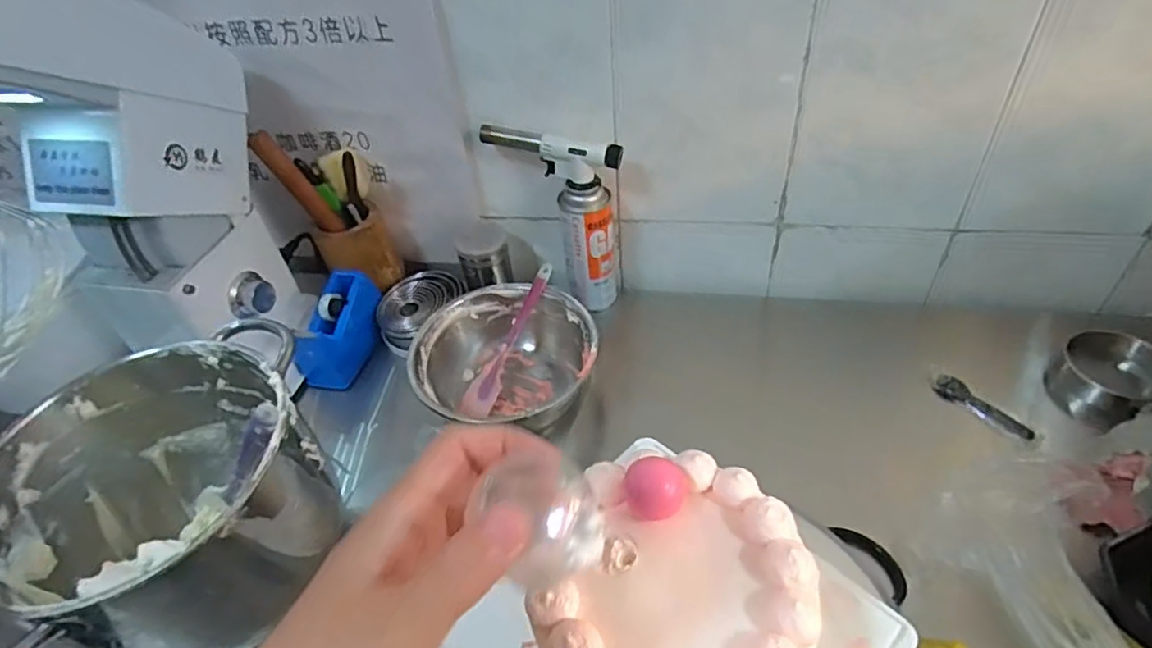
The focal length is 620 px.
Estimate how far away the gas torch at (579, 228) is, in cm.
80.2
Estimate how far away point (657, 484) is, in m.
0.345
